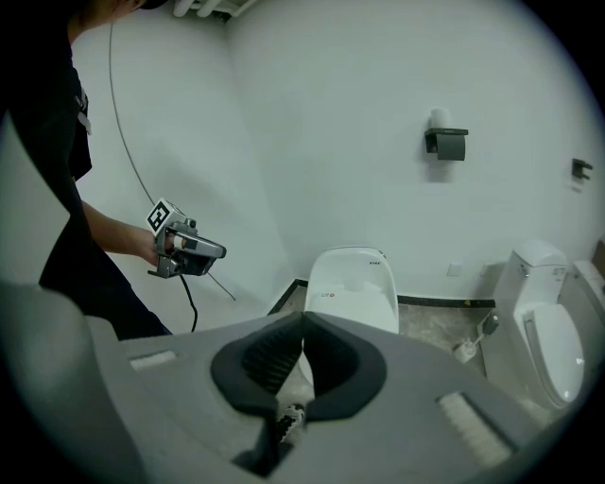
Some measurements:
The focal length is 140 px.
Could you estimate how far the point at (347,128) is from the camera?

599 millimetres

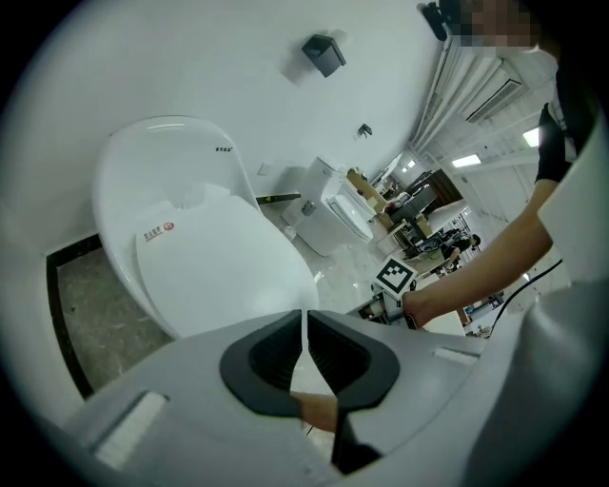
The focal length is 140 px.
Could you estimate how far the point at (254,124) is from the camera?

558 millimetres

